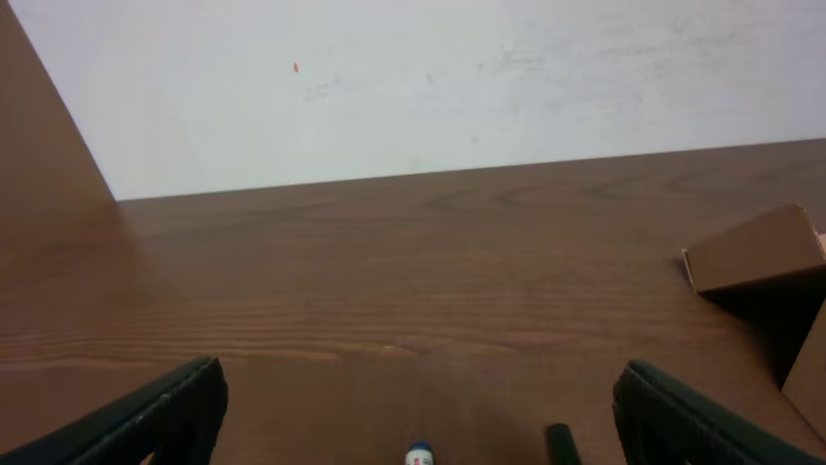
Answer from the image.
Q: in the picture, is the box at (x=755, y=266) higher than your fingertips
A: yes
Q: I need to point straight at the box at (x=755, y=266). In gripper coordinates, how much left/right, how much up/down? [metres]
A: right by 0.219 and down by 0.065
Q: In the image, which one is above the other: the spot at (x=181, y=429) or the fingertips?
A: the fingertips
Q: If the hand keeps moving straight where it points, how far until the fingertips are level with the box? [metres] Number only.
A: 0.160
